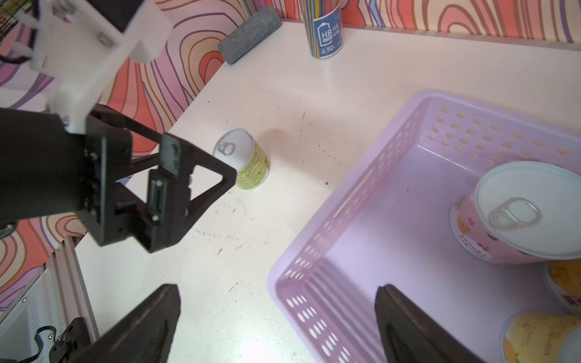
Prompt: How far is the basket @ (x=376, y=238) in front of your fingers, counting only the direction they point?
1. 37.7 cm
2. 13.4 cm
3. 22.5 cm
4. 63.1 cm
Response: 2.

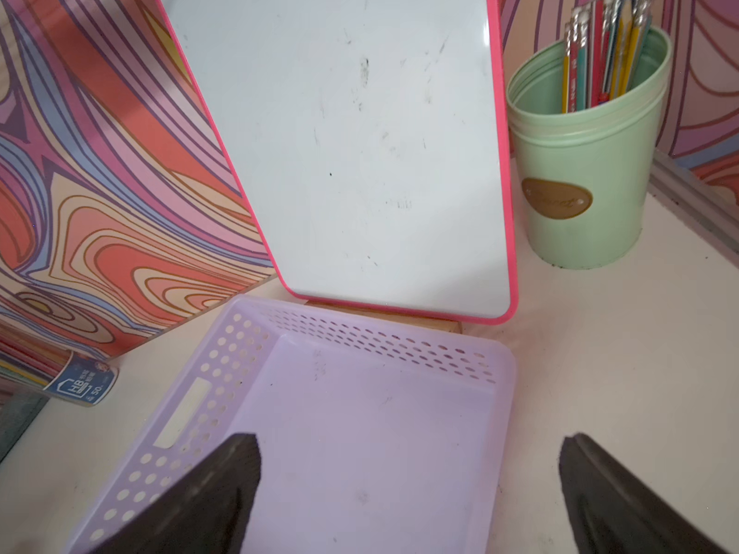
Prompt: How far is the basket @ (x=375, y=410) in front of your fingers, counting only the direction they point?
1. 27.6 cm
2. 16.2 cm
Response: 2.

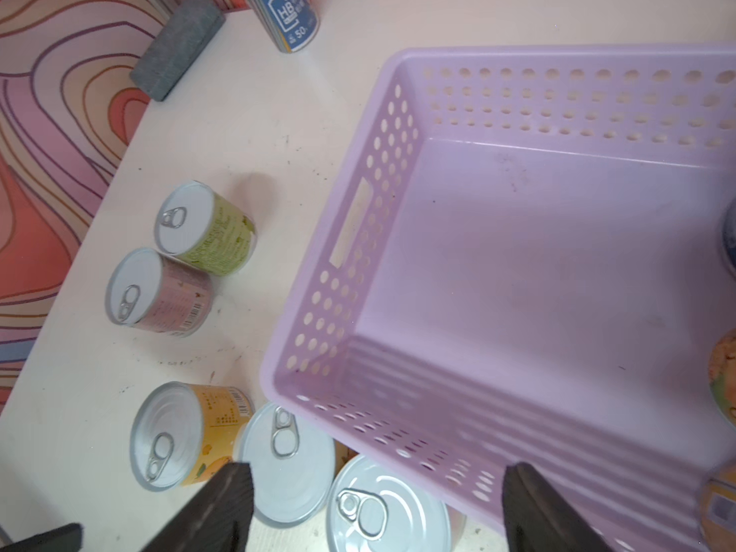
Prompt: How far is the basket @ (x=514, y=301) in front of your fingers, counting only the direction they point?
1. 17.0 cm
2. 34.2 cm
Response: 1.

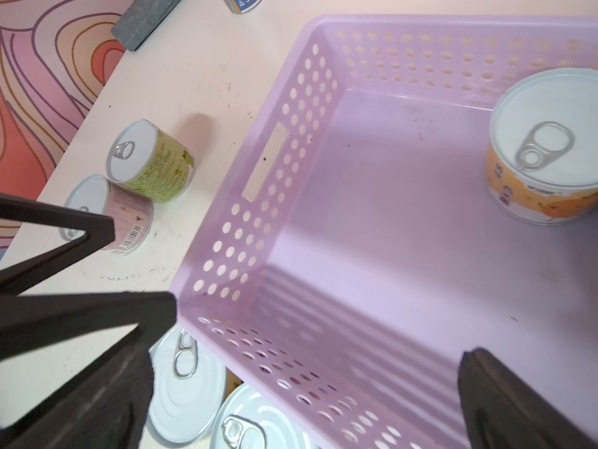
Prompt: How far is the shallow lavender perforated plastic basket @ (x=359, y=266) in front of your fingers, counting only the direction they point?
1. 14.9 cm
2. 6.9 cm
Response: 1.

